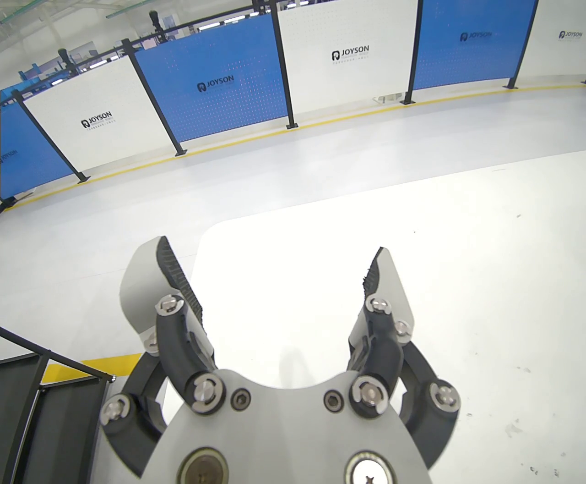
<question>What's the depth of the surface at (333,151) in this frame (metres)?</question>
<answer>~2.047 metres</answer>
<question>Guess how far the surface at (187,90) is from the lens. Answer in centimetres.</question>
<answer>~227.1 centimetres</answer>
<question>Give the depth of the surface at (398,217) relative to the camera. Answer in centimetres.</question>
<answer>~38.3 centimetres</answer>
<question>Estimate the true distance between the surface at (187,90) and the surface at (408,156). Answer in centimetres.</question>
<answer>~233.0 centimetres</answer>
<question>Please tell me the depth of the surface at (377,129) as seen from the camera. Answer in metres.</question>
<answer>~2.207 metres</answer>
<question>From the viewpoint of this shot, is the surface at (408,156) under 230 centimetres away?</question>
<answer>yes</answer>
